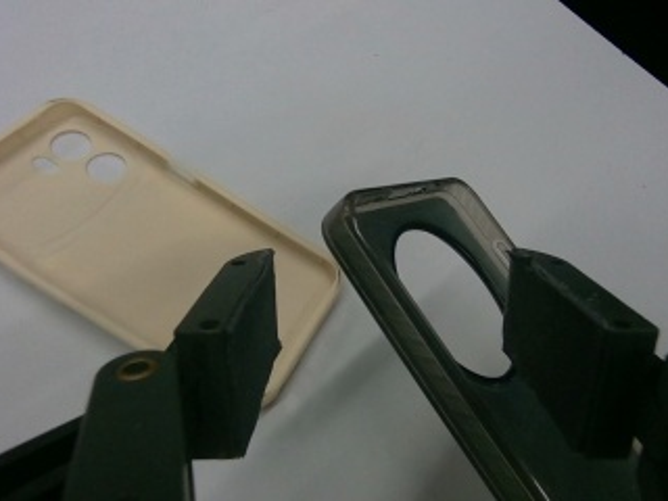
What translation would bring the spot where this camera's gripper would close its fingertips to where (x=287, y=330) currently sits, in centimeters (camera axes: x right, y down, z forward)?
(-3.6, 3.0, 9.2)

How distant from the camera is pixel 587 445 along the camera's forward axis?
73 mm

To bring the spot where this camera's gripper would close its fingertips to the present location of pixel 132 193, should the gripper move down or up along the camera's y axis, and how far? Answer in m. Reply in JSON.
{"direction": "up", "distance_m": 0.034}

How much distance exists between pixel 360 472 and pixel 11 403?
133mm

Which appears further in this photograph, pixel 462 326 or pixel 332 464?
pixel 462 326

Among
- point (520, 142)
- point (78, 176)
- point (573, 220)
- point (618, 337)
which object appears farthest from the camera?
point (520, 142)

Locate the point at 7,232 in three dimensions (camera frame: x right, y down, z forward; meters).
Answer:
(-0.140, -0.008, 0.198)

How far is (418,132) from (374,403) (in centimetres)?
17.1

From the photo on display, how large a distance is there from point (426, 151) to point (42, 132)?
207 millimetres

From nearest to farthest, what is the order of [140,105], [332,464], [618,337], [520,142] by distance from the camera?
[618,337]
[332,464]
[140,105]
[520,142]

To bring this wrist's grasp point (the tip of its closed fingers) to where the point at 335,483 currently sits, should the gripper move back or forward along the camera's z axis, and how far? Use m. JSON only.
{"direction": "forward", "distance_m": 0.067}

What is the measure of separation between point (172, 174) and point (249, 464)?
14.2 cm

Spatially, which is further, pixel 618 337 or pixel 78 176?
pixel 78 176

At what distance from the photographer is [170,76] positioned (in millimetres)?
262

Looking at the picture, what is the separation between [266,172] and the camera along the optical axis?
0.24 metres

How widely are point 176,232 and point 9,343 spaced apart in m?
0.08

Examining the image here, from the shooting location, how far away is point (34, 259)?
0.639 feet

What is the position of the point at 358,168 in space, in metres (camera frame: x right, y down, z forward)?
(0.014, -0.048, 0.261)

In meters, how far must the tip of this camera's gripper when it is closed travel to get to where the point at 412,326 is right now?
0.01

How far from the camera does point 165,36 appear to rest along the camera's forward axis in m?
0.28

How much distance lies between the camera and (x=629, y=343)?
68 mm

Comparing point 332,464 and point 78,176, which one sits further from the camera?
point 78,176

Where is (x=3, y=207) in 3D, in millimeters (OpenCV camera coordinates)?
(-145, -19, 202)

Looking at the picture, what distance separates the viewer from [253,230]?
225mm

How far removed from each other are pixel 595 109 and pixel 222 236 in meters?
0.30

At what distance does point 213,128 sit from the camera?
25.1 centimetres

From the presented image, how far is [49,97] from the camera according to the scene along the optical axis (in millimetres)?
237
